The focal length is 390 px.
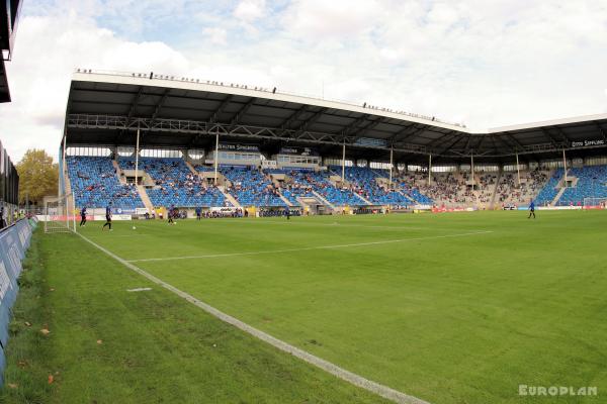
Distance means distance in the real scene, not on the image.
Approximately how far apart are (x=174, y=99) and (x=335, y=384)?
171 feet

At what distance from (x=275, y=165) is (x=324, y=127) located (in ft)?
42.7

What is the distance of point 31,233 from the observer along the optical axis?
2505 cm

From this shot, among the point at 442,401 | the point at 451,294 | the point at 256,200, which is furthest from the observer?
the point at 256,200

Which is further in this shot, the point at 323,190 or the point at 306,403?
the point at 323,190

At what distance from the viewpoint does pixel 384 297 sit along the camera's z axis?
7438 millimetres

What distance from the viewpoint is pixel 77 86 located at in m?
44.8

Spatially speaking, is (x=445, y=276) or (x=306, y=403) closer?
(x=306, y=403)

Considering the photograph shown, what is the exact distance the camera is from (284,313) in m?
6.52

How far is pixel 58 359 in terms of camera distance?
4621mm

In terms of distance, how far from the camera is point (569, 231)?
20.7 meters

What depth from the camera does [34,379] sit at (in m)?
4.02

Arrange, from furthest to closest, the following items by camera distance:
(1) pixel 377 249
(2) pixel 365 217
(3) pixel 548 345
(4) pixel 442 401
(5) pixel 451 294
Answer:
(2) pixel 365 217 > (1) pixel 377 249 > (5) pixel 451 294 > (3) pixel 548 345 > (4) pixel 442 401

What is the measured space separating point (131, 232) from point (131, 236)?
3.69 metres

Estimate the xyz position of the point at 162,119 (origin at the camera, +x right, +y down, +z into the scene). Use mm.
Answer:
(-19907, -11630, 55438)

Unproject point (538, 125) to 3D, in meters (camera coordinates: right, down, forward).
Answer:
(41.30, -13.41, 69.00)

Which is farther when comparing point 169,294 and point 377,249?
point 377,249

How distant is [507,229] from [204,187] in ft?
156

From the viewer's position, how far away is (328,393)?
3672 millimetres

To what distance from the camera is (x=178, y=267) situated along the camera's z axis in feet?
38.4

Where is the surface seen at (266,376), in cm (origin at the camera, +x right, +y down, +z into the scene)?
(-38, 181, 408)

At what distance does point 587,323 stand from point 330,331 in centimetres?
359

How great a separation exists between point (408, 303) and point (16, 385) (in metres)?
5.59
